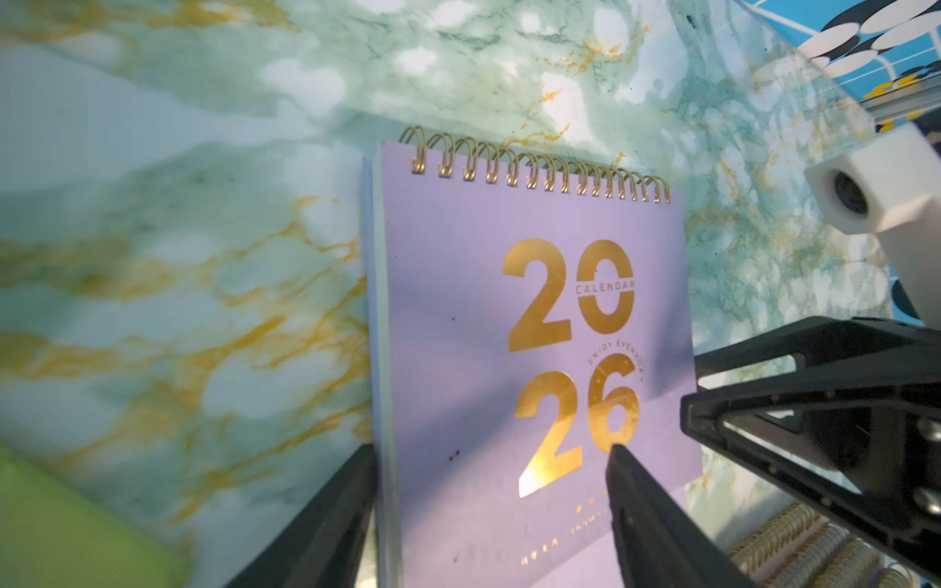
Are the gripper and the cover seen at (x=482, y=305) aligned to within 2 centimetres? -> no
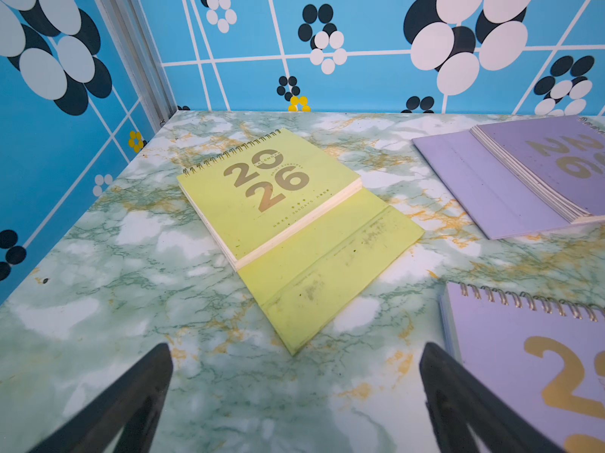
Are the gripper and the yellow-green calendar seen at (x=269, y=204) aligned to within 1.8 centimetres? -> no
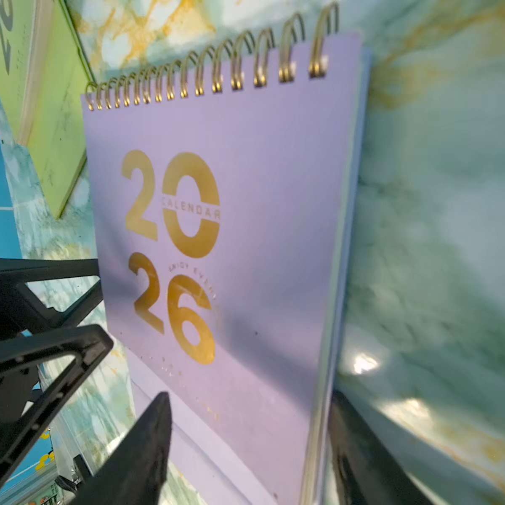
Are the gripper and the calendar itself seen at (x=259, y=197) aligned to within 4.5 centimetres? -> no
